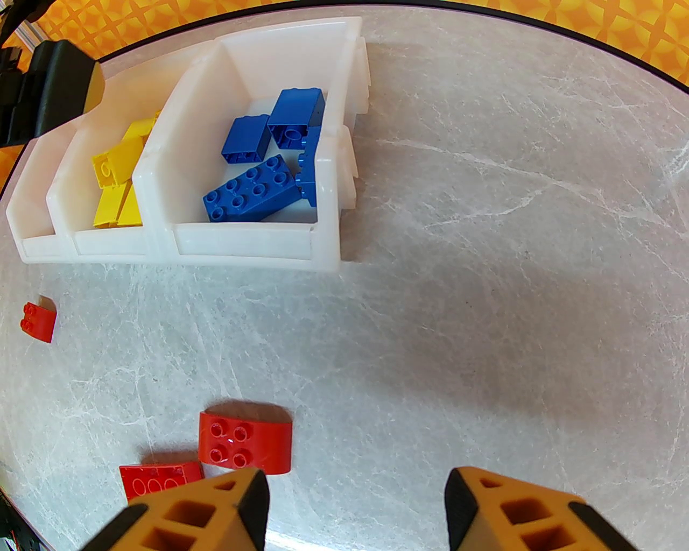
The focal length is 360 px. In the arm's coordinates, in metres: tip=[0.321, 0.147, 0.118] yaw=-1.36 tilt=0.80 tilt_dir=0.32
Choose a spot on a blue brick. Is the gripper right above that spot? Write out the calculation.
Blue brick: at (266, 188)
Going straight down, the gripper lands at: (375, 440)
Offset right in the image: about -0.066 m
Offset up in the image: about 0.157 m
Image right, in the arm's axes = (cos(yaw), sin(yaw)) = (cos(-1.36), sin(-1.36)) = (0.209, -0.978)
Image up, in the arm's axes = (-sin(yaw), cos(yaw)) = (0.978, 0.209)
Move = offset right * image right + offset up * image up = -0.066 * (0.209, -0.978) + 0.157 * (0.978, 0.209) = (0.140, 0.097) m
Goal = tip + move = (0.321, 0.147) + (0.140, 0.097) = (0.461, 0.244) m
Distance to move = sqrt(0.140^2 + 0.097^2) = 0.170 m
Lined up (within 0.02 m)? 0.170 >= 0.02, so no
